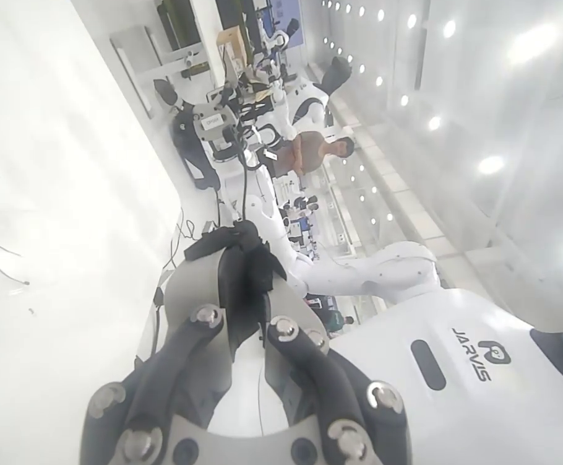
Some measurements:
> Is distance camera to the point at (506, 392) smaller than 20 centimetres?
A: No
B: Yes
A
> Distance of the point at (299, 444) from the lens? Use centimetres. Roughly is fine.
6 centimetres
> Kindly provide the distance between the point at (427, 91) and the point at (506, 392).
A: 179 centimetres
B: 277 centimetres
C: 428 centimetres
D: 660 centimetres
D
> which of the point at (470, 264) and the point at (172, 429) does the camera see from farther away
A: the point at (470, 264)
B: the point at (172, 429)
A
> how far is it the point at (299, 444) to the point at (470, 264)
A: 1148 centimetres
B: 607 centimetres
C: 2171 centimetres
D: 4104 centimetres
B
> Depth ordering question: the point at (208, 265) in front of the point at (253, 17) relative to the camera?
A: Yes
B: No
A
